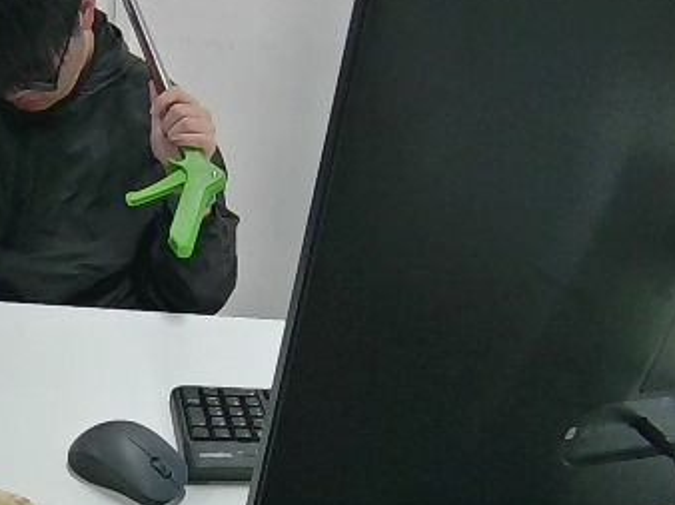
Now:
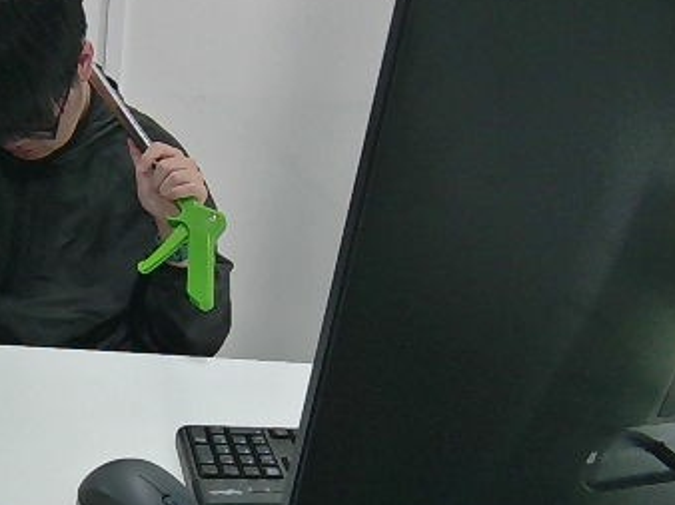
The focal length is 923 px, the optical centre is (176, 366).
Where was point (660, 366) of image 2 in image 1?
[642, 342]
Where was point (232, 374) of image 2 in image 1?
[230, 332]
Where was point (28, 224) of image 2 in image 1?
[30, 178]
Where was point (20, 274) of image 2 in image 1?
[23, 228]
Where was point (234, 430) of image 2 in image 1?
[228, 391]
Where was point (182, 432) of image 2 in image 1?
[176, 393]
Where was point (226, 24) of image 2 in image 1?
out of view
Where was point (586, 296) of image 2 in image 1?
[563, 272]
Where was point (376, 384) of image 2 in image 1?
[345, 361]
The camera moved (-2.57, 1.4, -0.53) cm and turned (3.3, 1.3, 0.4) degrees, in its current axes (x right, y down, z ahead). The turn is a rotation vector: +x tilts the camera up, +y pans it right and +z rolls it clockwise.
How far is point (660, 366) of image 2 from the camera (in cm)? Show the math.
In image 1: (642, 342)
Lens distortion: small
Corrected for the turn = (642, 342) rotated by (-3.3, -1.3, -0.4) degrees = (616, 392)
Disparity in x = 616 - 660 = -44 px
Pixels from centre = 616 - 176 = 440 px
Depth = (focal length * move right - pixels from centre * move ahead) / disparity = (923 * (-2.57) - 440 * (-0.53)) / (-44) = (-2372.11 - (-233.2)) / (-44) = -2138.91 / (-44) = 48.6 cm
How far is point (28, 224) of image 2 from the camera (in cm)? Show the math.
In image 1: (30, 178)
Lens distortion: small
Corrected for the turn = (30, 178) rotated by (-3.3, -1.3, -0.4) degrees = (9, 233)
Disparity in x = 9 - 28 = -19 px
Pixels from centre = 9 - 176 = -167 px
Depth = (focal length * move right - pixels from centre * move ahead) / disparity = (923 * (-2.57) - (-167) * (-0.53)) / (-19) = (-2372.11 - 88.51) / (-19) = -2460.62 / (-19) = 129.5 cm
